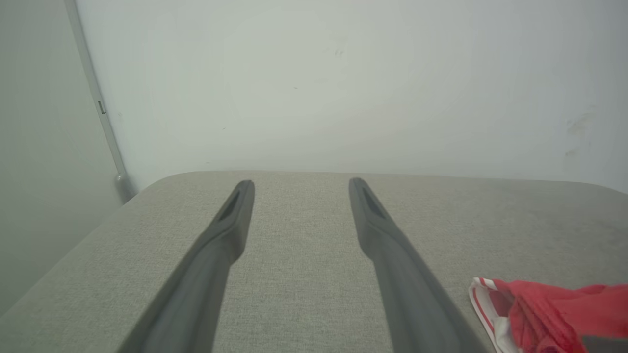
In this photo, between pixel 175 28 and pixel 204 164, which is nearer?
pixel 175 28

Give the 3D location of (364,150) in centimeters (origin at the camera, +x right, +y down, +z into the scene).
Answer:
(15.0, -5.3, 71.0)

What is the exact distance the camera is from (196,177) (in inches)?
20.12

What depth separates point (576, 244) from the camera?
0.33 metres

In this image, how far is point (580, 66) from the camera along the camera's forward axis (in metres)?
0.61

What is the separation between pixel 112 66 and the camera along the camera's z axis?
0.62m

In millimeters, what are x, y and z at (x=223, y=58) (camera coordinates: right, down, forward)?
(-231, -285, 611)

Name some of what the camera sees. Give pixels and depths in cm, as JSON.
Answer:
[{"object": "pale wall", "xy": [343, 88], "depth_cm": 64.0}, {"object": "garment", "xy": [555, 304], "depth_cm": 18.3}]

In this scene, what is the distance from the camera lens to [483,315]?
0.23 meters

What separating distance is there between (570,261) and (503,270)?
10.8cm

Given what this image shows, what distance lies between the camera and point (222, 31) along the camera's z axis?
585 mm

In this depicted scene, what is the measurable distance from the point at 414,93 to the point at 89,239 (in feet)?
2.43

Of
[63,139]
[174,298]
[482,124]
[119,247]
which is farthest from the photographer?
[482,124]

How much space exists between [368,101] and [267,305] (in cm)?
55.8

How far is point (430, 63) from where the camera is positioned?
0.61m

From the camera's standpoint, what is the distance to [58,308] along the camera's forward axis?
0.23m

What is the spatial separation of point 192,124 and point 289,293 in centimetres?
60.3

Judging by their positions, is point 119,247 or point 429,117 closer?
point 119,247
